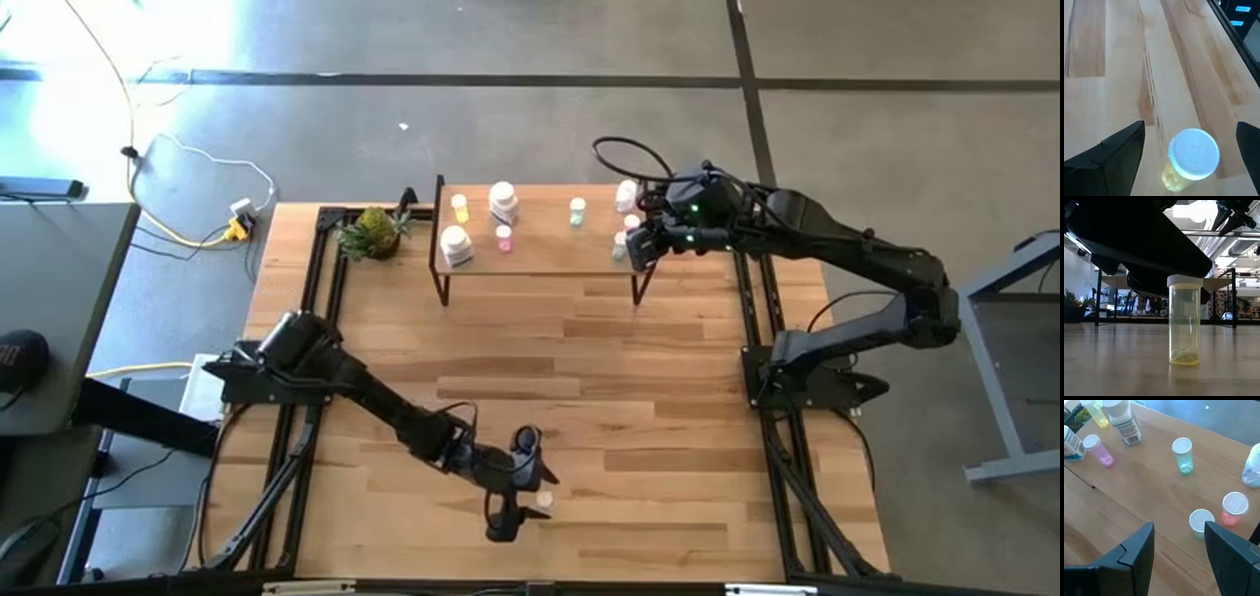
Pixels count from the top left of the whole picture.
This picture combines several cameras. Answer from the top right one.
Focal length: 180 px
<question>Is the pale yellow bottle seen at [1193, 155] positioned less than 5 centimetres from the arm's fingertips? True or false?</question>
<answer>true</answer>
